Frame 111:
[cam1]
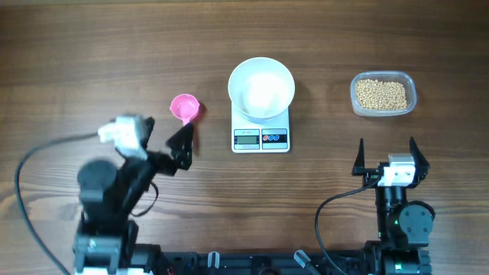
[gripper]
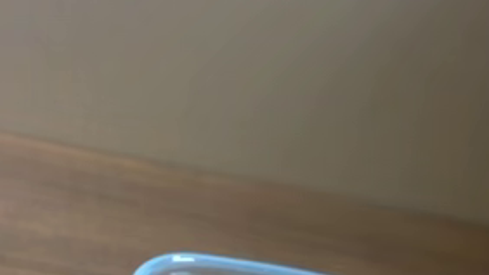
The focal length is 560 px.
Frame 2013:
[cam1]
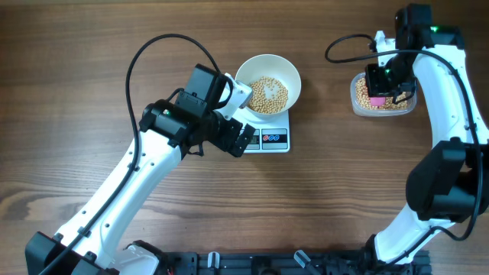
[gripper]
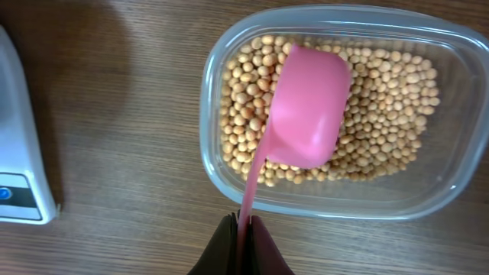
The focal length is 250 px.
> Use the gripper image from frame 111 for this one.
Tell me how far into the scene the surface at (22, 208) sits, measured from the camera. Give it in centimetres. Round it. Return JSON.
{"result_cm": 47}
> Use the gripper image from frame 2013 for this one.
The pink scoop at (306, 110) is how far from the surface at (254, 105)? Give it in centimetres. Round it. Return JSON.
{"result_cm": 4}
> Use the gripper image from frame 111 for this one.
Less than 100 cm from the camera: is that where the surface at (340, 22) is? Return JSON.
{"result": true}
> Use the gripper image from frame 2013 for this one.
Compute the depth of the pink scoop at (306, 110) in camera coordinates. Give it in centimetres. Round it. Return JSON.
{"result_cm": 13}
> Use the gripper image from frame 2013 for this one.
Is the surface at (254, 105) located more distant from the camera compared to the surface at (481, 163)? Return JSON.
{"result": false}
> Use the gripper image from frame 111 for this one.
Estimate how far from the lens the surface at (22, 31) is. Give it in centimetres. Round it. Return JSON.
{"result_cm": 57}
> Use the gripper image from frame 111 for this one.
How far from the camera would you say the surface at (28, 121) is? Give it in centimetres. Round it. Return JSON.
{"result_cm": 60}
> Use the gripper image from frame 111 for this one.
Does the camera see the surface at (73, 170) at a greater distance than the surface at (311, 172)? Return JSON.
{"result": false}
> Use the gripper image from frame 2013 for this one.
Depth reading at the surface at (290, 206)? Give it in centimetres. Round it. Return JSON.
{"result_cm": 16}
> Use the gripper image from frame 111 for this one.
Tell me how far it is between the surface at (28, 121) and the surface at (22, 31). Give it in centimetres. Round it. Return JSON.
{"result_cm": 10}
